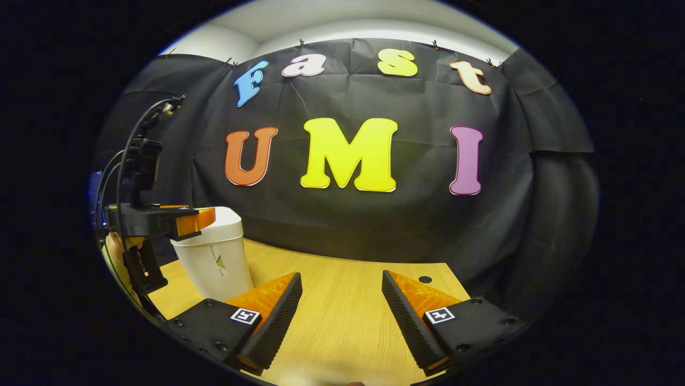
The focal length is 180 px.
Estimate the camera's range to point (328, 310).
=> 15.3 in.
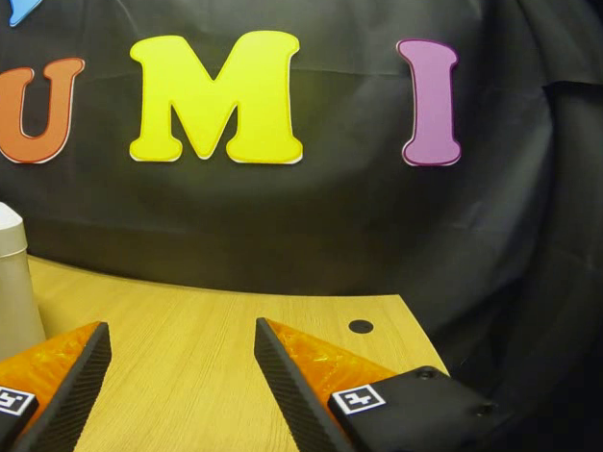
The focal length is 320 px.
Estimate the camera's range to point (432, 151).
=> 23.7 in.
